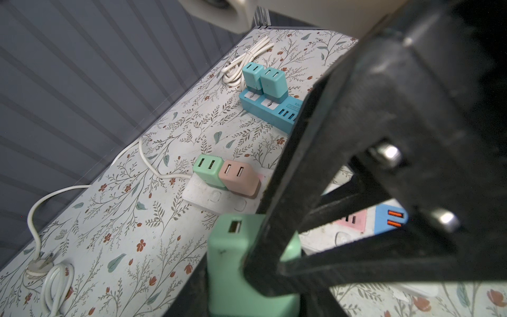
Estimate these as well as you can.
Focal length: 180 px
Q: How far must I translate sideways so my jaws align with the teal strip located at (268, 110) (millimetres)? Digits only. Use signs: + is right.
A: 31
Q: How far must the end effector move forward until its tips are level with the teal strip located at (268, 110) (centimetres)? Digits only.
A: 26
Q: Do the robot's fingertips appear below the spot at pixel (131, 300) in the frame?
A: no
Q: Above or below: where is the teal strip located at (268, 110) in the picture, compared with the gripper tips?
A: above
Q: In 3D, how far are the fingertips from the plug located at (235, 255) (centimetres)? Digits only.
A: 3
